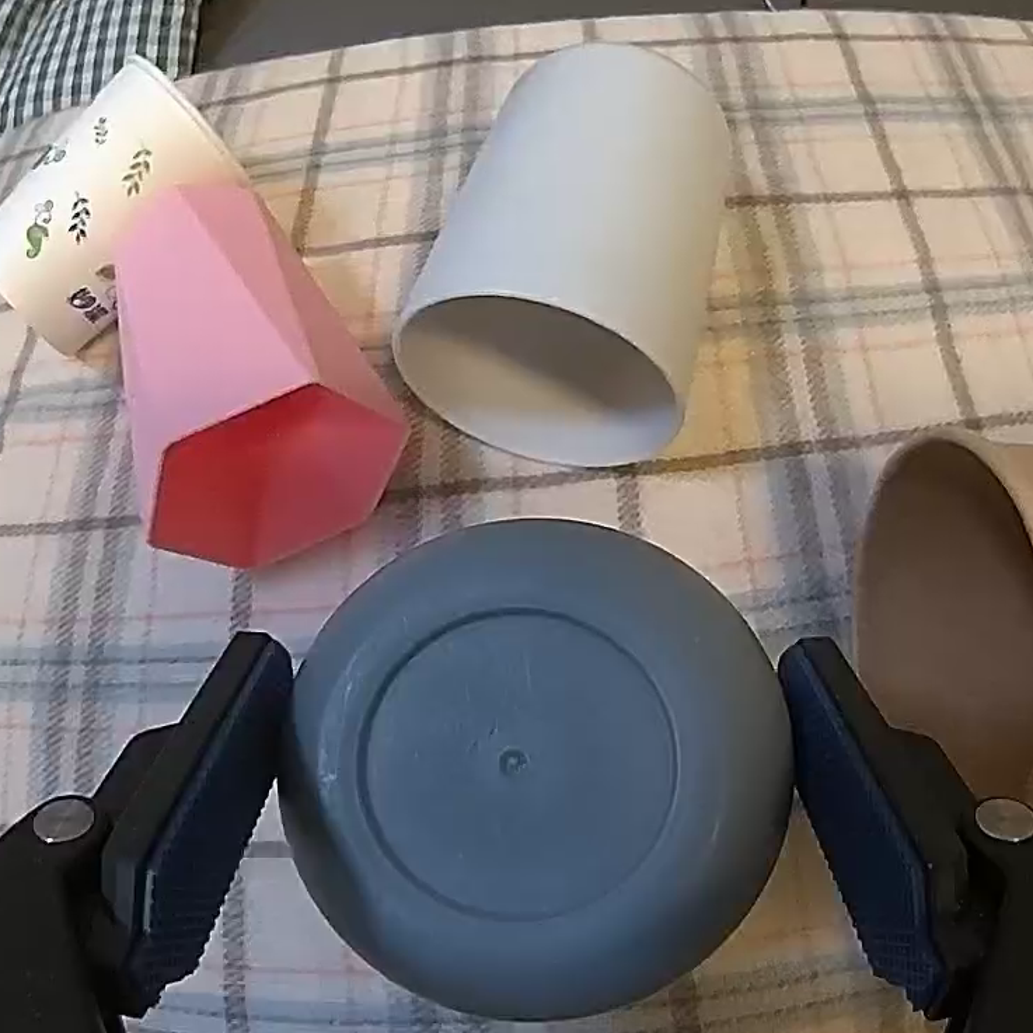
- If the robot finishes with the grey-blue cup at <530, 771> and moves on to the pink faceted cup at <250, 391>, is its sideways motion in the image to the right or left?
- Left
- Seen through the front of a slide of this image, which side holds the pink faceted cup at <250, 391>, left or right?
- Left
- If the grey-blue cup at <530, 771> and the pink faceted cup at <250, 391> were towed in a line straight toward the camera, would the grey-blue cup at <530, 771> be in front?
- Yes
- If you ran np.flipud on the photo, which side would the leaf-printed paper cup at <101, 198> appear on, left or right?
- Left
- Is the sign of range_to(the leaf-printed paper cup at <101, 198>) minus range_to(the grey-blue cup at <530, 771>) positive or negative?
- Positive
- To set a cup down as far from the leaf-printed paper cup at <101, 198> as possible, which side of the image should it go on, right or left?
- Right
